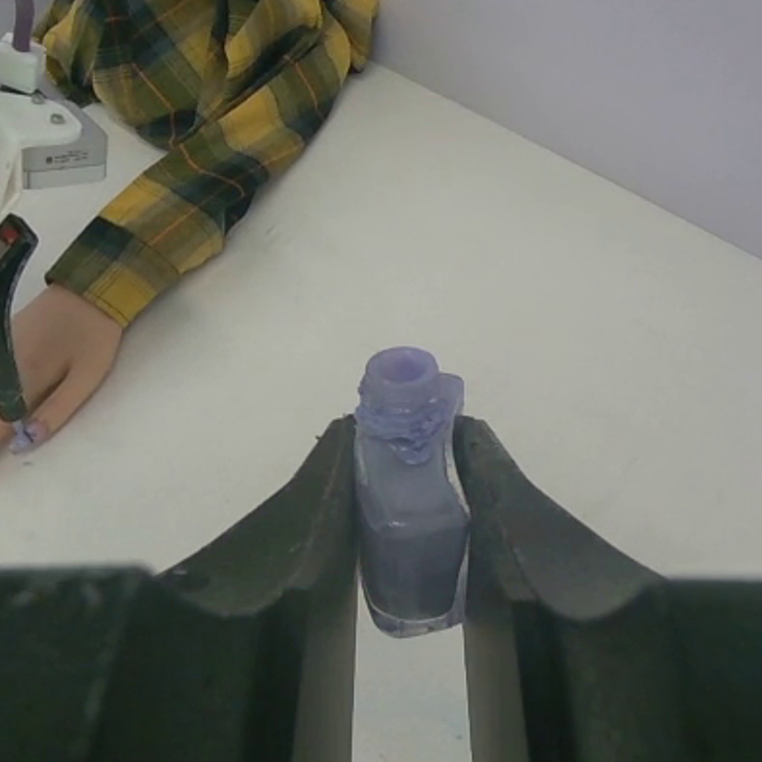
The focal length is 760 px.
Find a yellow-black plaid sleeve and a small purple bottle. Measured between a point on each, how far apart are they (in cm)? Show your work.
Yellow-black plaid sleeve: pixel (217, 31), depth ≈ 63.9 cm
Small purple bottle: pixel (410, 498), depth ≈ 11.5 cm
Gap across the image ≈ 34.1 cm
Depth gap = 63.9 − 11.5 = 52.4 cm
Total distance = √(gap across the image² + depth gap²) = √(34.1² + 52.4²) = 62.5 cm
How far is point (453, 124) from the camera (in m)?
0.673
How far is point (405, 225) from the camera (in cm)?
59.3
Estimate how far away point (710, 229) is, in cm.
57.4
